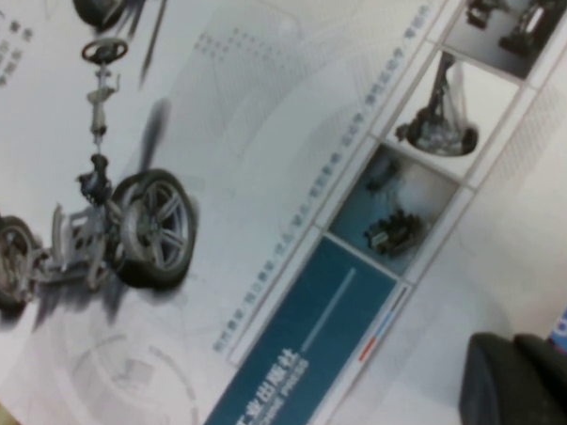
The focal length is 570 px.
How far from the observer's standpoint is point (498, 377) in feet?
0.320

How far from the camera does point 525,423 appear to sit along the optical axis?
0.083 metres

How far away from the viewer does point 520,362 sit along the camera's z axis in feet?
0.337

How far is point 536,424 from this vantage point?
0.083 meters

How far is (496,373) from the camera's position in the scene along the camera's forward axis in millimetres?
99

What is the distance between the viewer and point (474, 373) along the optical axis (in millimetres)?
112
